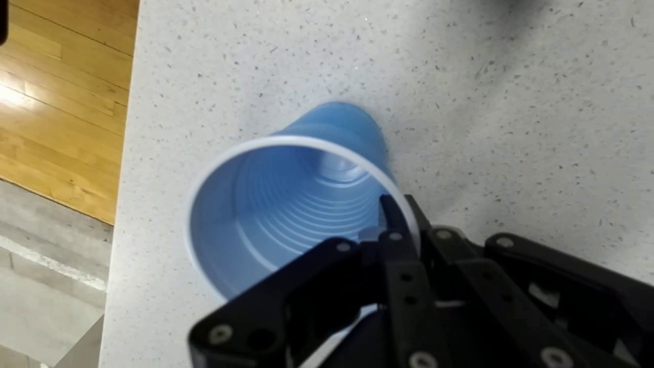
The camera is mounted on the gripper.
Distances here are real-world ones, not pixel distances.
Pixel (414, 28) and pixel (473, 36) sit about 3.3 cm from each other.
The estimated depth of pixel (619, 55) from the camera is 20.3 cm.
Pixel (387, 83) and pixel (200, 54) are 12.2 cm apart.
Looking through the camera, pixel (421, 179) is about 25.4 cm away.
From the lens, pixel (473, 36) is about 21.1 cm away.
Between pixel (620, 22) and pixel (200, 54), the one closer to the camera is pixel (620, 22).
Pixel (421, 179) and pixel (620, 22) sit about 13.5 cm from each other.
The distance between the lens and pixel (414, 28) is 21.4 cm.
